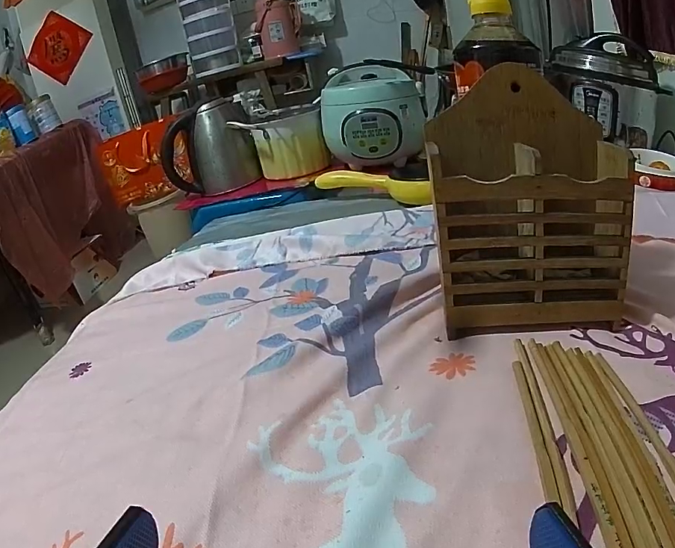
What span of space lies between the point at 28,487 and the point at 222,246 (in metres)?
0.39

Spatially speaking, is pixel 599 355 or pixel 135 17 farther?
pixel 135 17

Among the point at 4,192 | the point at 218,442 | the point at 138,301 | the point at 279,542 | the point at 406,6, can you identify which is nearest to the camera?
the point at 279,542

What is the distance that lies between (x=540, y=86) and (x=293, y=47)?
6.142ft

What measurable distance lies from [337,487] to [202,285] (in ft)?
1.16

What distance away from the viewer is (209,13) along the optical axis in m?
1.82

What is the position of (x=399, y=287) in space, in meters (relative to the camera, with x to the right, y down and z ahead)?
(0.053, 0.011, 0.392)

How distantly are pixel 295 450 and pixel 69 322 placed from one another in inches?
71.41

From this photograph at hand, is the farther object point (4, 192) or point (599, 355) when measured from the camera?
point (4, 192)

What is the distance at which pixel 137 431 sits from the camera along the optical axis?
0.917ft

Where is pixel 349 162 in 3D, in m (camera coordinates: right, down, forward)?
(0.024, -0.235, 0.941)

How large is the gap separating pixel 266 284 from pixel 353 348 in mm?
174

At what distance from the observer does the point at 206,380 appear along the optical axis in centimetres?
32.4

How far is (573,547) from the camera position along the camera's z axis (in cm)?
7.7

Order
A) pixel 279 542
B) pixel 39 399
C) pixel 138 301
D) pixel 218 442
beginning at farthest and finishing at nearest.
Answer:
pixel 138 301, pixel 39 399, pixel 218 442, pixel 279 542

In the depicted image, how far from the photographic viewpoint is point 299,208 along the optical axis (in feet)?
2.65

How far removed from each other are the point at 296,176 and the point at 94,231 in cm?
139.4

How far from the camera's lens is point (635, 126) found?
0.78 metres

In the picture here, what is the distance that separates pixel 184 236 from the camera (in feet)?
6.28

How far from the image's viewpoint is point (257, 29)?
1881 mm

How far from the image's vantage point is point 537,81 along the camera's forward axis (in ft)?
1.01

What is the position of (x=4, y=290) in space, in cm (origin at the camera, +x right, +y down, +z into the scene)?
(-179.4, -2.2, 202.8)

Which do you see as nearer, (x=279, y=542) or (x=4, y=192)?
(x=279, y=542)
